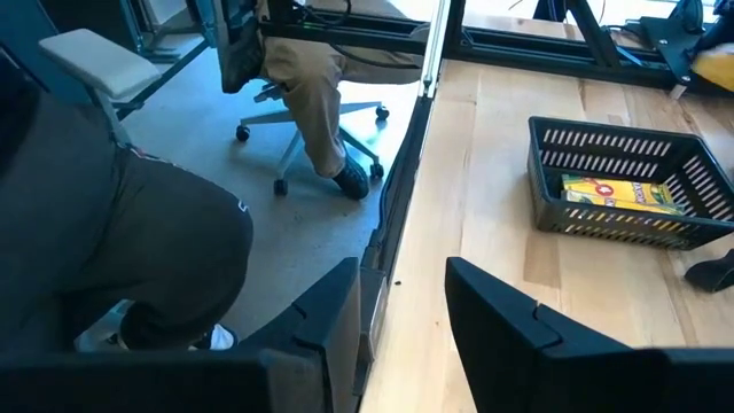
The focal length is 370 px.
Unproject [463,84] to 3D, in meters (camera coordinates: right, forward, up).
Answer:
(0.117, 0.492, 0.161)

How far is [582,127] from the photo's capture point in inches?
13.79

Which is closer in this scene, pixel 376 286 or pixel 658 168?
pixel 376 286

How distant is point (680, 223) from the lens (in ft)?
0.93

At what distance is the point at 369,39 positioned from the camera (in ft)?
1.79

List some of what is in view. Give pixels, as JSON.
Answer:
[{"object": "chair", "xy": [240, 48]}]

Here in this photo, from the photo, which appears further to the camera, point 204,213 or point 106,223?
point 204,213

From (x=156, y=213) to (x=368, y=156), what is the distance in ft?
3.40

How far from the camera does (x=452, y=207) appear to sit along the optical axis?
0.35m

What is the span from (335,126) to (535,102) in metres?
0.78

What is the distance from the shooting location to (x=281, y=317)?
0.07 m

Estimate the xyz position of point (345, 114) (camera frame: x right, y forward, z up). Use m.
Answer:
(-0.145, 1.823, 0.449)

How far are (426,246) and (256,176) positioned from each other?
135.3cm

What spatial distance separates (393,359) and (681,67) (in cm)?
54.8

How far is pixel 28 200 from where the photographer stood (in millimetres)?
424

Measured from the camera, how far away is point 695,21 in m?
0.56

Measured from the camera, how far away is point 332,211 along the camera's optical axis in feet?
4.69
